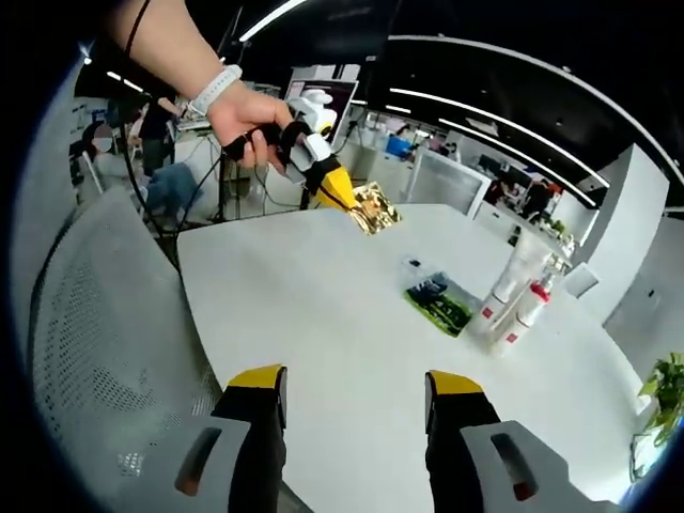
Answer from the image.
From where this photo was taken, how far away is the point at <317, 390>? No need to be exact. Around 20 centimetres.
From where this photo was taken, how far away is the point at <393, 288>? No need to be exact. Around 37 centimetres.
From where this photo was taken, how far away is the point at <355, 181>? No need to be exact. Around 360 centimetres.
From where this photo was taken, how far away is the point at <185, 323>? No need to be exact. Around 21 centimetres.
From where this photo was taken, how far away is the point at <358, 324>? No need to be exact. Around 29 centimetres.
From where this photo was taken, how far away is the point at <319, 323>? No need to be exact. Around 27 centimetres.
